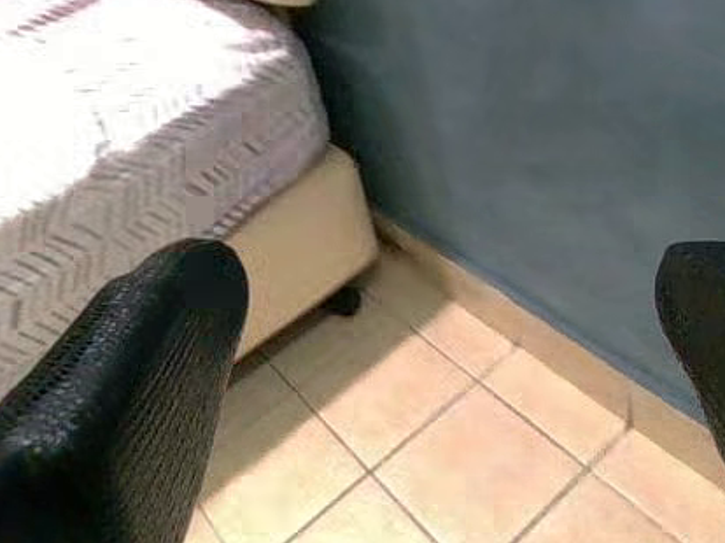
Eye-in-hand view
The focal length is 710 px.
What's the camera's distance to the surface at (701, 477), in inches?
29.4 in
depth of the surface at (505, 4)
[inches]
21.2 in
Q: distance between the surface at (114, 286) and the surface at (347, 142), in inches?
33.5 in
Depth check: is the surface at (114, 286) in front of the surface at (337, 97) from the camera's point of view? Answer yes or no.
Yes
What's the z-distance of the surface at (347, 142) from the camera, in inches?
36.0 in
Say the depth of the surface at (63, 494). [inches]
2.5 in
please estimate depth for the surface at (510, 333)
[inches]
35.6 in
